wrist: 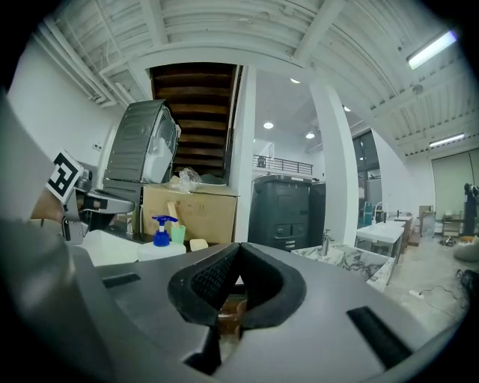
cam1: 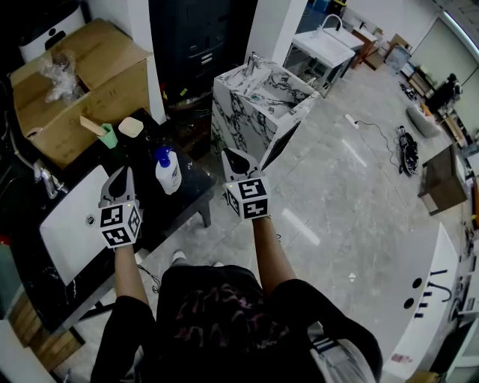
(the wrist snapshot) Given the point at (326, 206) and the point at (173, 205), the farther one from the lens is the point at (326, 206).
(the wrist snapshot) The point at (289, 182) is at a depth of 38.0 inches.
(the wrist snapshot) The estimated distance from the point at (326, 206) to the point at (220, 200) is 38.5 inches.
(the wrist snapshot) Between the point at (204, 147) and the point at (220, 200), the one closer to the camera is the point at (220, 200).
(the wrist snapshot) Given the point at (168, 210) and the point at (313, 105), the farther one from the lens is the point at (313, 105).
